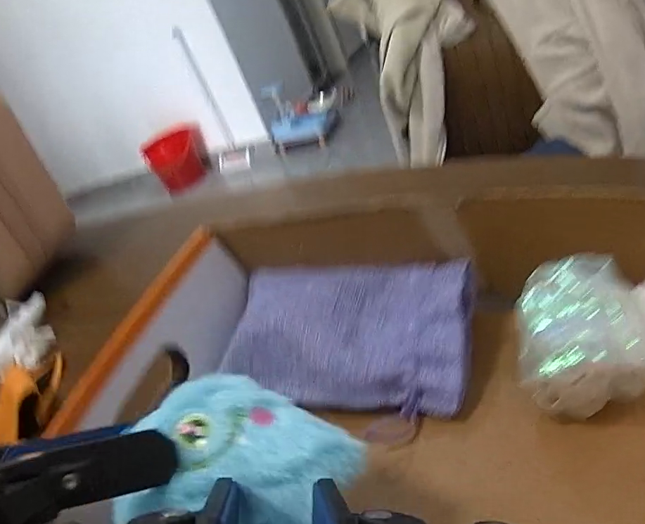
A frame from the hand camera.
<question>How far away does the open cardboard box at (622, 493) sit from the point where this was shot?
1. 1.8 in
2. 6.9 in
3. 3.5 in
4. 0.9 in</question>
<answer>2</answer>
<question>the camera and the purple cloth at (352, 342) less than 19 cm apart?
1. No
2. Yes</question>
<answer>1</answer>
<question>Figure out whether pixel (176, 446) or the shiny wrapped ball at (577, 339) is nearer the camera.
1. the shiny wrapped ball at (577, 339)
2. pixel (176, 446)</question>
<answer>2</answer>
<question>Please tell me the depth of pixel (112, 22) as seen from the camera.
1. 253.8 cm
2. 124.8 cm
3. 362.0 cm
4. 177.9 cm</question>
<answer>1</answer>
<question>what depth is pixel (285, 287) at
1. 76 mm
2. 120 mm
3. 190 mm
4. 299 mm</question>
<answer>4</answer>
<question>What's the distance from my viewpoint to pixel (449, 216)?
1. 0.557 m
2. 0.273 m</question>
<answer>2</answer>
